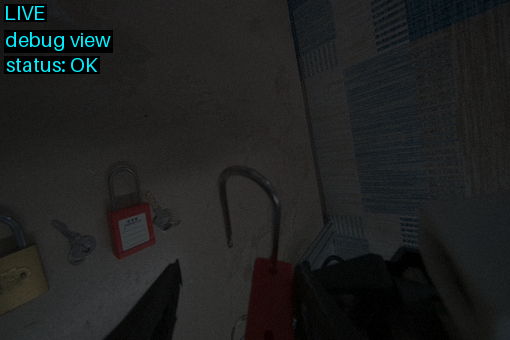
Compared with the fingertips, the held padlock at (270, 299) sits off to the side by 17 millimetres right.
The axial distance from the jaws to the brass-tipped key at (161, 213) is 134 millimetres.
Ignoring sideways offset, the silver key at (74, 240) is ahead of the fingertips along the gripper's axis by 76 millimetres.
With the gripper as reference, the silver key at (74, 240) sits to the left.
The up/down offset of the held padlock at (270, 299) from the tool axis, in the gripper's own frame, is 8 millimetres down.
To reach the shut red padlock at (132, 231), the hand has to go left.
